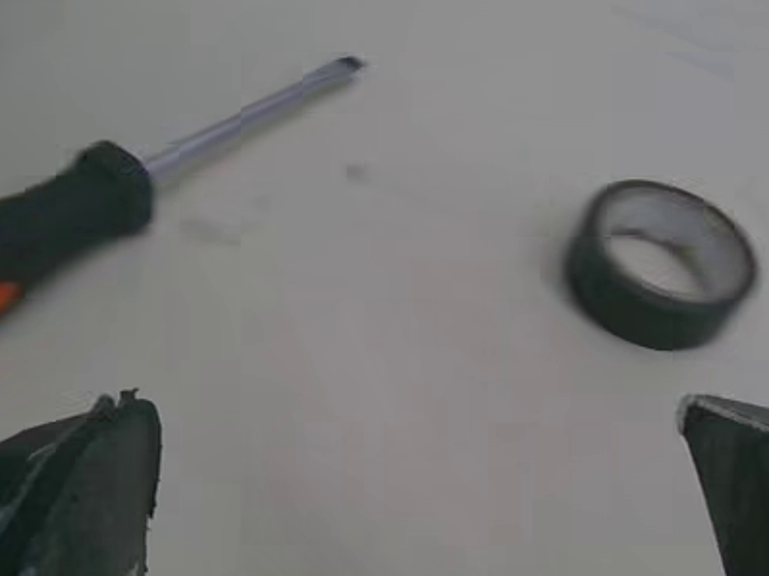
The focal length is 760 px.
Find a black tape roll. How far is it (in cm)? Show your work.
Pixel: (640, 313)
Opposite edges: (580, 227), (737, 306)
Span in the image = √((737 - 580)² + (306 - 227)²) = 176 px
Real span ≈ 4.9 cm
Distance from the camera = focal length × real span / span in the image = 760 × 4.9 / 176 = 21.2 cm
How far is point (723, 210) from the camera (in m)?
0.236
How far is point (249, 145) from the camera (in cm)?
24.0
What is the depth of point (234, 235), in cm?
21.6
